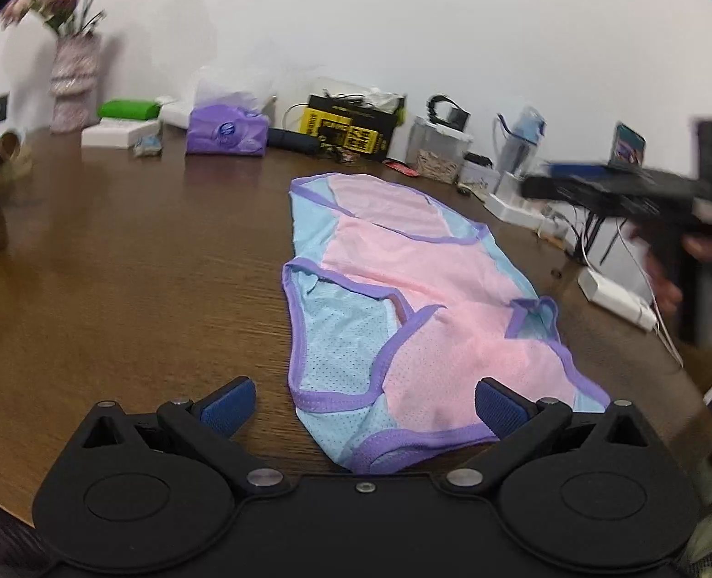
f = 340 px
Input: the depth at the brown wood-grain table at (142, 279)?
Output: 230 mm.
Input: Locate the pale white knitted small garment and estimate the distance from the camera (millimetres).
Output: Pale white knitted small garment not found.
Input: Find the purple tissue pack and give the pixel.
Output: (227, 135)
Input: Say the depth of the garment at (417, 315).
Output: 224 mm.
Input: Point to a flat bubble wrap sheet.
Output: Not in frame.
